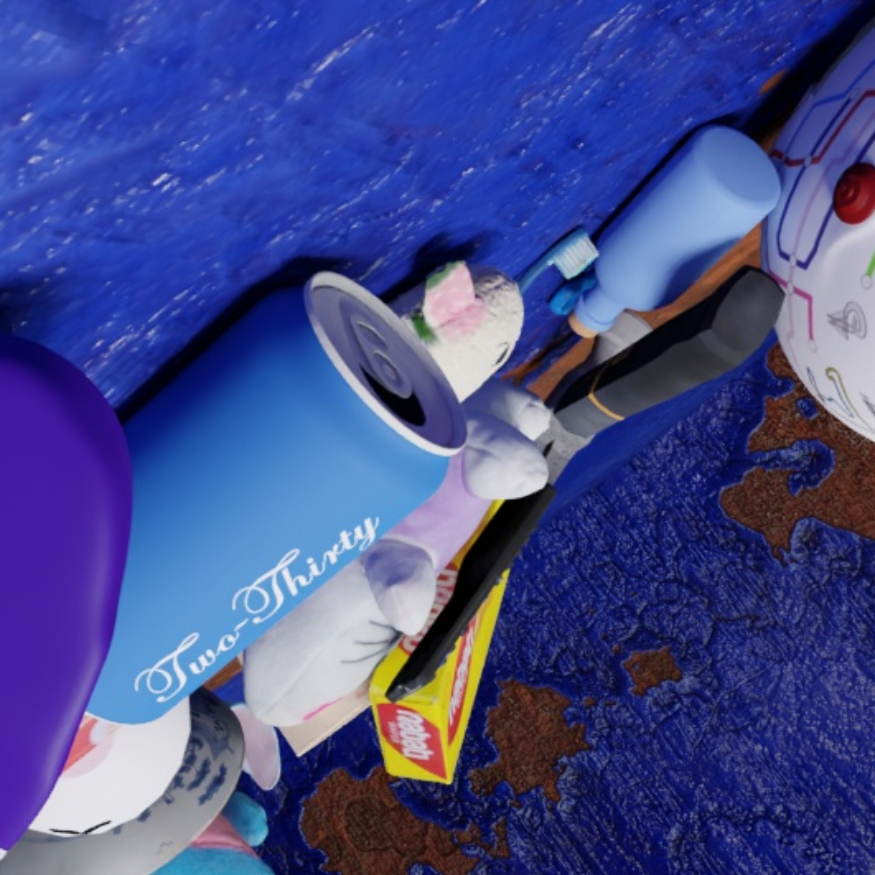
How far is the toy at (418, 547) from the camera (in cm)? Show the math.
Endpoints: (541, 401), (259, 721)
Physical size ≈ 22.5 cm
Apparent size = sqrt((541 - 259)^2 + (721 - 401)^2) = 427 px
Focal length ≈ 1510 px
Depth = focal length * physical size / apparent size = 1510 * 22.5 / 427 = 79.6 cm
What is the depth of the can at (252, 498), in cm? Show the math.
Endpoints: (86, 706), (458, 398)
Physical size ≈ 15.1 cm
Apparent size = sqrt((458 - 86)^2 + (706 - 398)^2) = 483 px
Depth = focal length * physical size / apparent size = 1510 * 15.1 / 483 = 47.2 cm
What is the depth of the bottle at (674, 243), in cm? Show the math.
Endpoints: (570, 320), (760, 147)
Physical size ≈ 11.9 cm
Apparent size = sqrt((760 - 570)^2 + (320 - 147)^2) = 257 px
Depth = focal length * physical size / apparent size = 1510 * 11.9 / 257 = 69.9 cm
